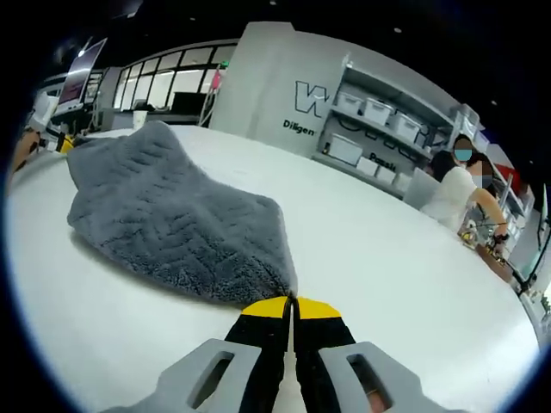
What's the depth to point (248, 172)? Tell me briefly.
Roughly 382 mm.

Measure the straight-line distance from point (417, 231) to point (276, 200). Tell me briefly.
Somewhere around 430 mm.

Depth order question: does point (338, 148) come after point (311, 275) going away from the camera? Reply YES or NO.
YES

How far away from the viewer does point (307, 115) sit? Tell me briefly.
Looks like 2259 mm.

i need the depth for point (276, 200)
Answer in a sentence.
The depth is 295 mm.

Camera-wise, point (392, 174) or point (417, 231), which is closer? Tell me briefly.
point (417, 231)

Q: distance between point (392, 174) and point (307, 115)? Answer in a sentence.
That's roughly 1377 mm.

